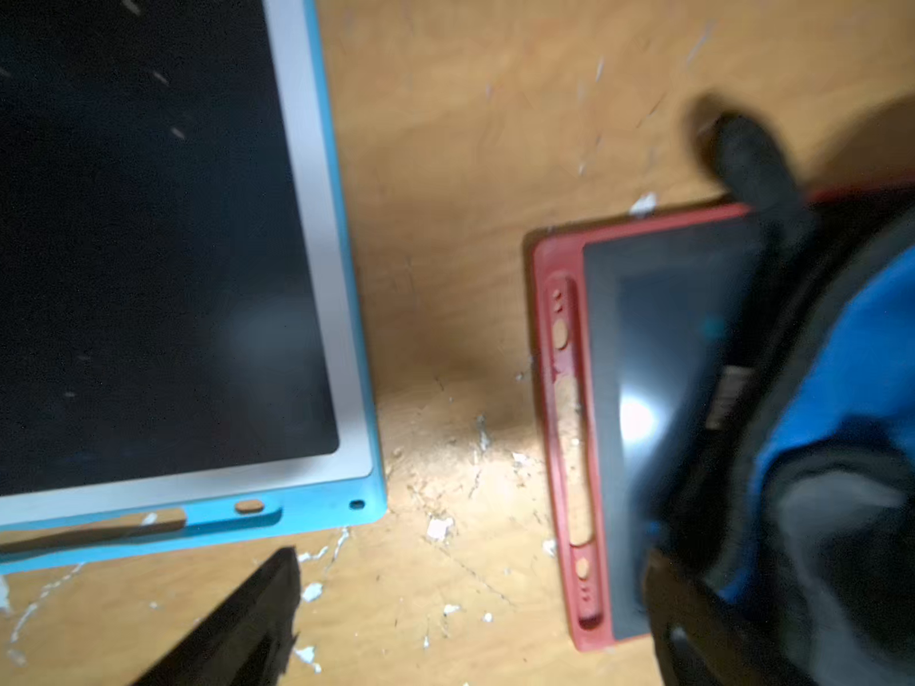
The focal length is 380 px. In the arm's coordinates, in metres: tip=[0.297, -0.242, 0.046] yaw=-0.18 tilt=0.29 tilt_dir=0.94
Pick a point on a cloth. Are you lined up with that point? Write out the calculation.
Cloth: at (898, 355)
Going straight down, the gripper lands at: (447, 486)
Error right in the image ≈ 0.145 m
Error up in the image ≈ 0.040 m
Image right, in the arm's axes = (cos(yaw), sin(yaw)) = (cos(-0.18), sin(-0.18)) = (0.984, -0.179)
Image up, in the arm's axes = (-sin(yaw), cos(yaw)) = (0.179, 0.984)
Move = error right × image right + error up × image up = 0.145 × (0.984, -0.179) + 0.040 × (0.179, 0.984) = (0.150, 0.013) m
Goal = tip + move = (0.297, -0.242) + (0.150, 0.013) = (0.447, -0.229) m
Distance to move = √(0.150² + 0.013²) = 0.151 m
Lined up (within 0.02 m)? 0.151 ≥ 0.02, so no
